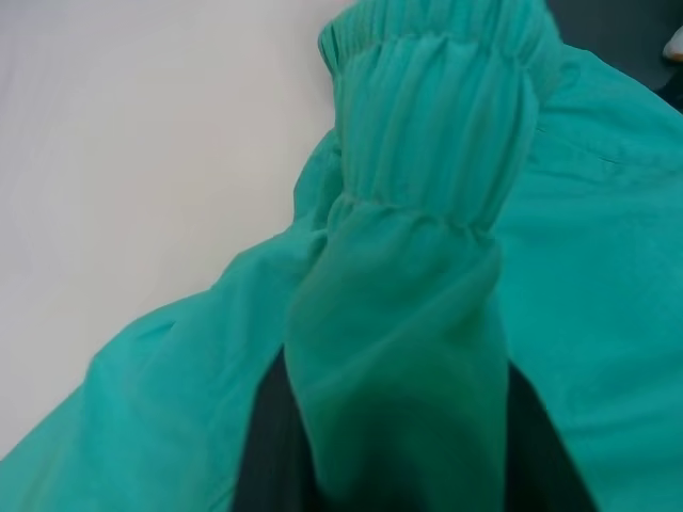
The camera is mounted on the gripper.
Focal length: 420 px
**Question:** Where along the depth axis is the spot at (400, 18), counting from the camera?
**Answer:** 72 mm

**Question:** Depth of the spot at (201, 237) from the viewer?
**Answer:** 225 mm

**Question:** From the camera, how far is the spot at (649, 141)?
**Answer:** 135 mm

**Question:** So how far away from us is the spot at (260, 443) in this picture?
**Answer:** 58 mm

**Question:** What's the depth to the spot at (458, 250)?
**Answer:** 64 mm

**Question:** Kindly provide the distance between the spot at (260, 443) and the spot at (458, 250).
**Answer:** 40 mm

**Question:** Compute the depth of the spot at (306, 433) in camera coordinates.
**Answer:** 60 mm

